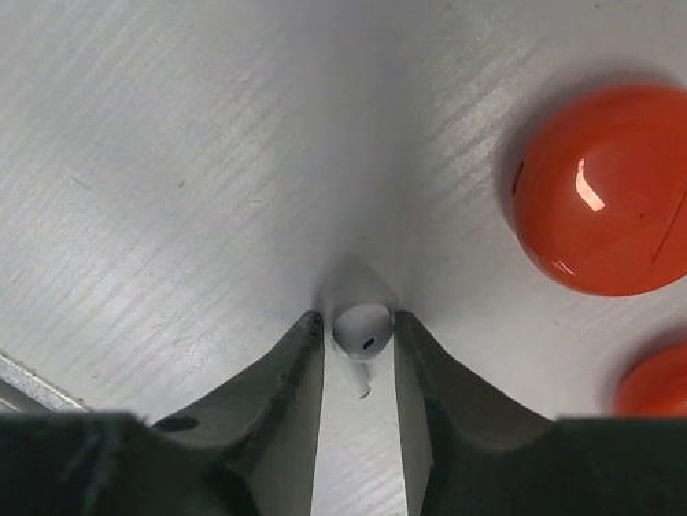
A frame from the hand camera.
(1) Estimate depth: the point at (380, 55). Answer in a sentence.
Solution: That's 0.116 m.
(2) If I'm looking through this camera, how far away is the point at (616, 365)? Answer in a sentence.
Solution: Its depth is about 0.156 m.
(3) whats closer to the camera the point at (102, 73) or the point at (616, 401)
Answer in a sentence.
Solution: The point at (102, 73) is the nearer one.
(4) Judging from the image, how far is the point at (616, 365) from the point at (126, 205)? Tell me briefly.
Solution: Around 0.145 m, point to point.
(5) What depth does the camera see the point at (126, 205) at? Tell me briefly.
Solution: Roughly 0.137 m.
